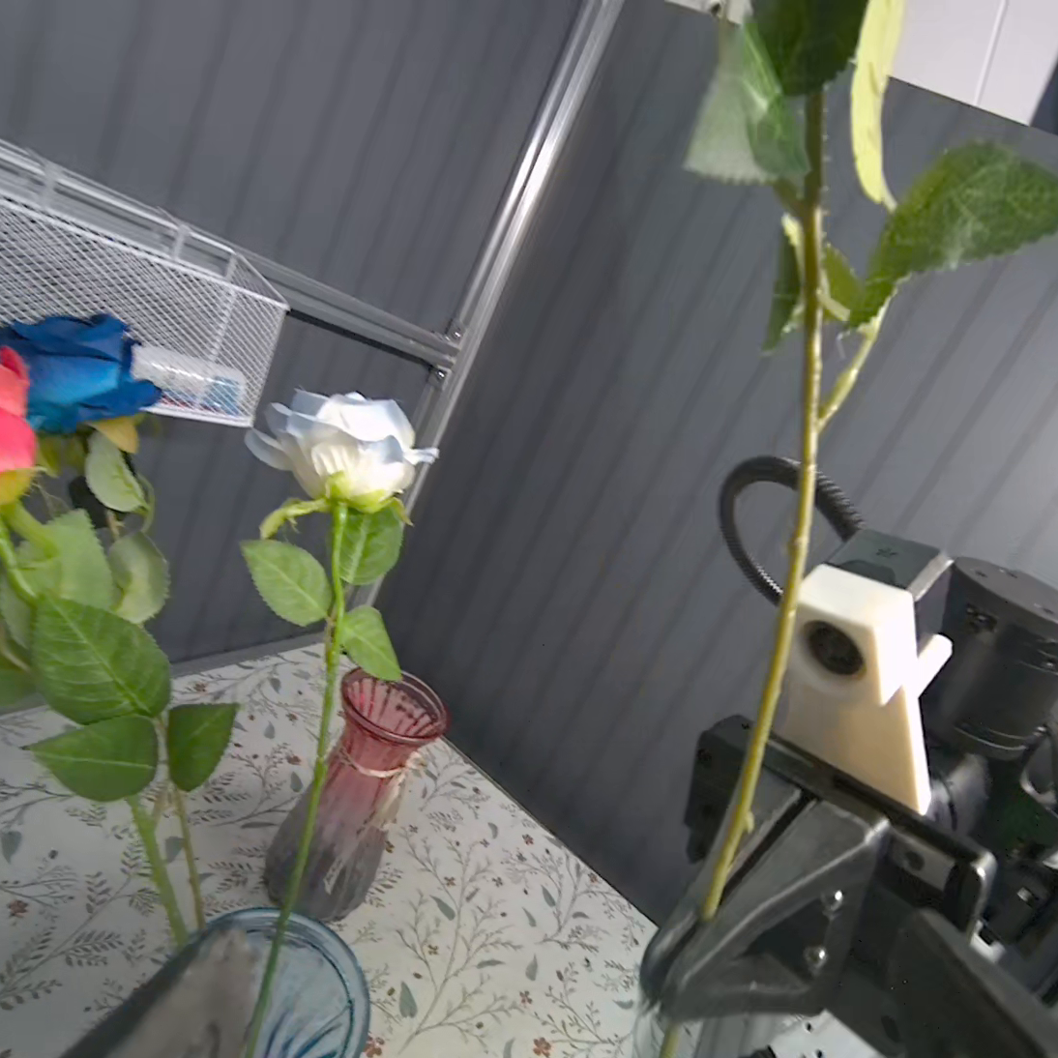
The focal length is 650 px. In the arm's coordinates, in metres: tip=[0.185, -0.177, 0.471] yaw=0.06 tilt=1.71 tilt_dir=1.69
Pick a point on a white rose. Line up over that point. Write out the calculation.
White rose: at (342, 441)
Going straight down, the gripper lands: below the picture
Gap right in the picture ≈ -0.117 m
Gap up in the picture ≈ 0.263 m
Picture right, in the arm's axes = (cos(yaw), sin(yaw)) = (cos(0.06), sin(0.06)) = (0.998, 0.060)
Picture up, in the arm's axes = (-sin(yaw), cos(yaw)) = (-0.060, 0.998)
Move = gap right × picture right + gap up × picture up = -0.117 × (0.998, 0.060) + 0.263 × (-0.060, 0.998) = (-0.133, 0.255) m
New position = tip + move = (0.185, -0.177) + (-0.133, 0.255) = (0.052, 0.078) m
Distance to move = √((-0.133)² + 0.255²) = 0.288 m
Lined up before moving (within 0.02 m)? 0.288 ≥ 0.02, so no
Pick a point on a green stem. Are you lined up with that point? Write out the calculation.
Green stem: at (336, 538)
Going straight down, the gripper lands: below the picture
Gap right in the picture ≈ -0.108 m
Gap up in the picture ≈ 0.272 m
Picture right, in the arm's axes = (cos(yaw), sin(yaw)) = (cos(0.06), sin(0.06)) = (0.998, 0.060)
Picture up, in the arm's axes = (-sin(yaw), cos(yaw)) = (-0.060, 0.998)
Move = gap right × picture right + gap up × picture up = -0.108 × (0.998, 0.060) + 0.272 × (-0.060, 0.998) = (-0.124, 0.265) m
New position = tip + move = (0.185, -0.177) + (-0.124, 0.265) = (0.061, 0.088) m
Distance to move = √((-0.124)² + 0.265²) = 0.293 m
Lined up (within 0.02 m)? 0.293 ≥ 0.02, so no
